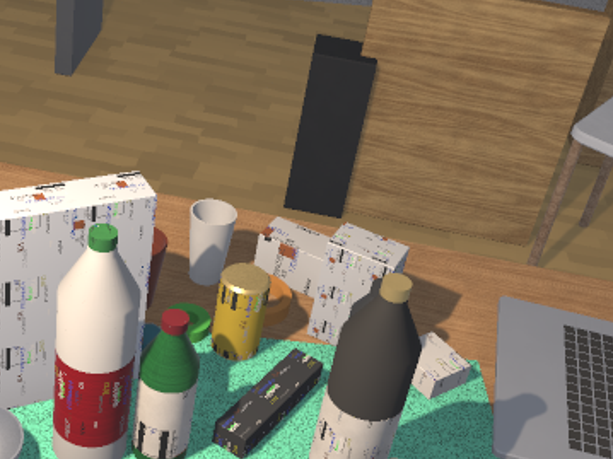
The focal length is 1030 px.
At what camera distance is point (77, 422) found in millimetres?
1127

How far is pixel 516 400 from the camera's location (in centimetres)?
139.2

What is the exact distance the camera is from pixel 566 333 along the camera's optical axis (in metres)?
1.53

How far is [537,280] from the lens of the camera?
166.2 cm

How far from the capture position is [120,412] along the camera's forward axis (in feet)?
3.75

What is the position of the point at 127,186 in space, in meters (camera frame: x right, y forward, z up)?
(-0.204, 1.161, 0.049)

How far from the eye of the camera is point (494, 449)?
1.31m

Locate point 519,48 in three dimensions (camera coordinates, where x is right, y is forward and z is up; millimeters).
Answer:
(540, 2679, 458)

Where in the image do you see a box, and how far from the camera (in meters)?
(33, 268), 1.125 meters

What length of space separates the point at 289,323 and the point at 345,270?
145 millimetres

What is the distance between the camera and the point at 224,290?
1.32m

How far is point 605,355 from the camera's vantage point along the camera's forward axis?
1506mm

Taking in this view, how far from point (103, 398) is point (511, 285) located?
2.505 feet
